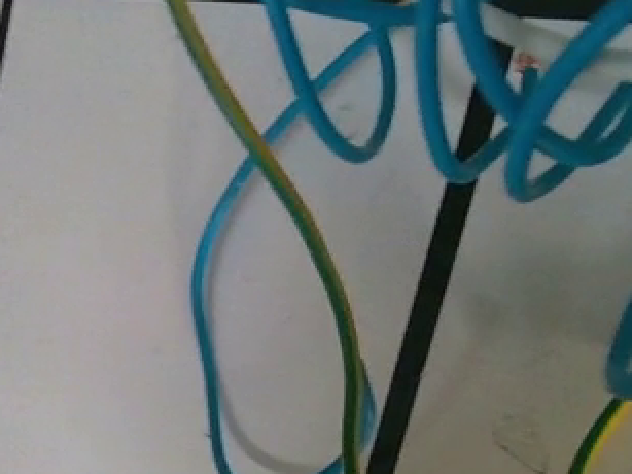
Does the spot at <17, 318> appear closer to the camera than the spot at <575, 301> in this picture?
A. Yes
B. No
B

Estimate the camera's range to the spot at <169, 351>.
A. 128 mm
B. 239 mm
A

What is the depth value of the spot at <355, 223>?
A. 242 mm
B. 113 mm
B

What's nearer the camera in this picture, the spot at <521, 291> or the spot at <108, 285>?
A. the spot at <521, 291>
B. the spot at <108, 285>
A

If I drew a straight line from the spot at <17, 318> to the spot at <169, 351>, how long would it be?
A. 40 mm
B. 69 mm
A

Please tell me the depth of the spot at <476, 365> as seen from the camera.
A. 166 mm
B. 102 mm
B

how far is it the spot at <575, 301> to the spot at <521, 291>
6 mm

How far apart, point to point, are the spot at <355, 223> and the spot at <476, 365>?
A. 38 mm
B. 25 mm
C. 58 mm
B

